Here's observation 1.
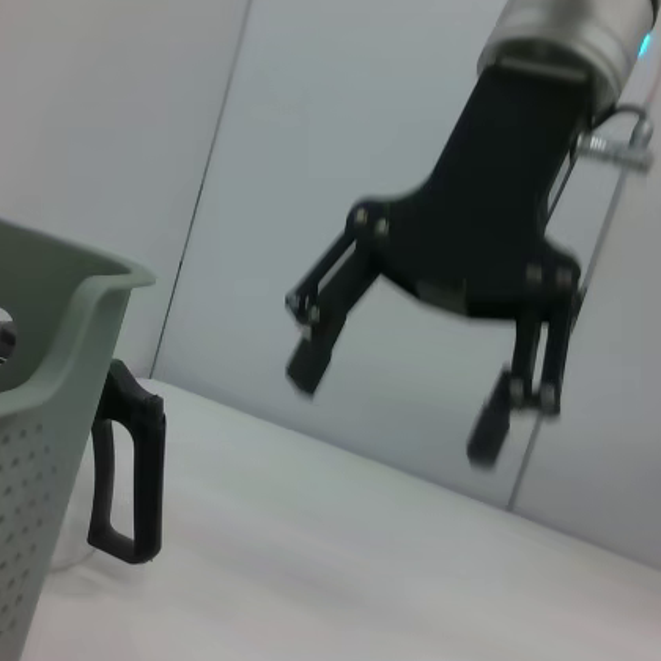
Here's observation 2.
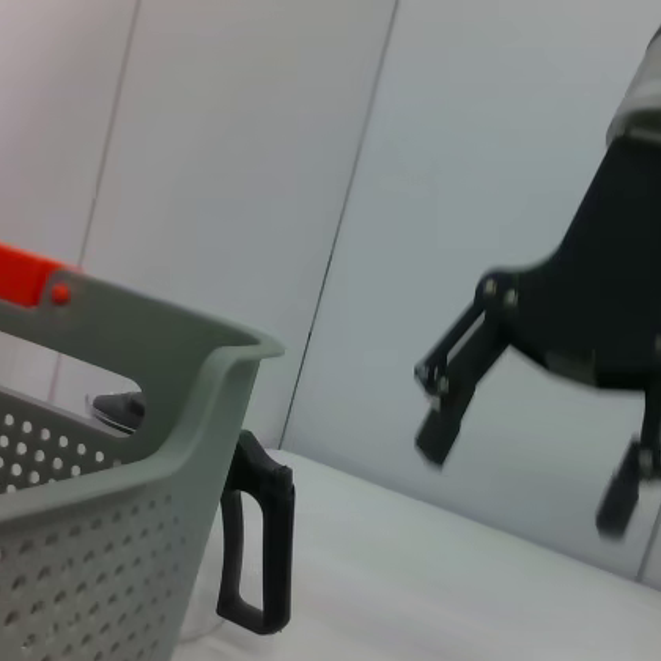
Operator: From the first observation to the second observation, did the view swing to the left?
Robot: yes
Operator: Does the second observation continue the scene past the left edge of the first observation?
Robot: yes
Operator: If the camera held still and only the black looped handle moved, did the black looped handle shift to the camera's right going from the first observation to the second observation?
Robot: yes
